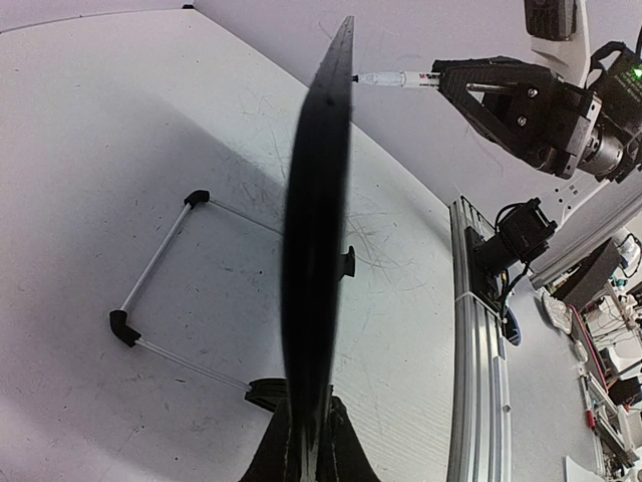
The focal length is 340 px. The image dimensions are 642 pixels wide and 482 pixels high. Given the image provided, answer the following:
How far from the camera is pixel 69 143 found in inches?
9.70

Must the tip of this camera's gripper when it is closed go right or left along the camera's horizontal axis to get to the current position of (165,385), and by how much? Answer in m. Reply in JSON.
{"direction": "left", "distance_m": 0.094}

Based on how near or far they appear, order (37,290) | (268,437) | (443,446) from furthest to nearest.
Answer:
(443,446), (37,290), (268,437)

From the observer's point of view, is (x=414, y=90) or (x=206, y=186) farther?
(x=414, y=90)

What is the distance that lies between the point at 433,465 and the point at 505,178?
1.977ft

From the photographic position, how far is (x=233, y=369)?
22.4 cm

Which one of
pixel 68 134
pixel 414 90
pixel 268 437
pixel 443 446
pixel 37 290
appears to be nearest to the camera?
pixel 268 437

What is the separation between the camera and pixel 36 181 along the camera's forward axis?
20.8 centimetres

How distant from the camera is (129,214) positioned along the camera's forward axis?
0.25 m

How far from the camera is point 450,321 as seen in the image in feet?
1.41

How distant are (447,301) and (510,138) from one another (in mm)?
308

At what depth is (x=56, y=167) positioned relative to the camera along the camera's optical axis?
0.23 m

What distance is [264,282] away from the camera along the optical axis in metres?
0.29

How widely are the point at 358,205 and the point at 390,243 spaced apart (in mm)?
69

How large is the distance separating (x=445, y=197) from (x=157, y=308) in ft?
2.16

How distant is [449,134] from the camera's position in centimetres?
64.1

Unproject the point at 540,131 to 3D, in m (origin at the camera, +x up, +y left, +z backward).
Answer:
(0.072, -0.158, -0.193)

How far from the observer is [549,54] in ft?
0.60

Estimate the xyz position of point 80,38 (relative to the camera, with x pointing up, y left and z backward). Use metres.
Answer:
(0.266, 0.315, -0.337)

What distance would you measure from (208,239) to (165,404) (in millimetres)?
143

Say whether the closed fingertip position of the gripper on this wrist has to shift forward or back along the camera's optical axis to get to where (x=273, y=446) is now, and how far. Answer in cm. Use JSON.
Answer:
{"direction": "back", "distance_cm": 2.6}

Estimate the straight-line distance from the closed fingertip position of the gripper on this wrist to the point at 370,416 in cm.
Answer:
20.6

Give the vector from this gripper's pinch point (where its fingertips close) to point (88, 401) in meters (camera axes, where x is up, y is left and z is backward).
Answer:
(-0.045, 0.130, -0.059)

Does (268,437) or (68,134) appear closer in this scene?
(268,437)

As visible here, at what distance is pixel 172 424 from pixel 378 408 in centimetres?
18.0

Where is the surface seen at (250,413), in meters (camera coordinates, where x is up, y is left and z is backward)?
(-0.122, 0.043, -0.210)

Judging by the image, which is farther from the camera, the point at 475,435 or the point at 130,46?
the point at 130,46
